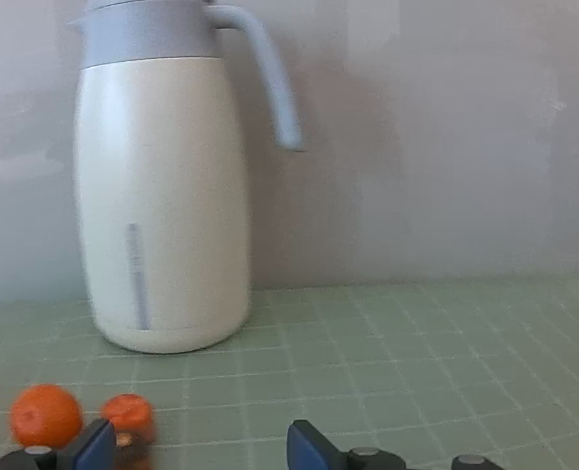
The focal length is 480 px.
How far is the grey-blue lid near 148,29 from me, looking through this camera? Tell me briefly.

I'd say 28.7 cm.

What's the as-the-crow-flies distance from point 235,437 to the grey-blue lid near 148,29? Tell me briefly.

They're about 25.8 cm apart.

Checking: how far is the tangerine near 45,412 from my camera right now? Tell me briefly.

About 21.5 cm.

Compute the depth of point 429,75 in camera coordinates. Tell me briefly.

Its depth is about 44.1 cm.

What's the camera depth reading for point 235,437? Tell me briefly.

About 25.7 cm.

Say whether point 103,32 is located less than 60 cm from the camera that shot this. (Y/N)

Y

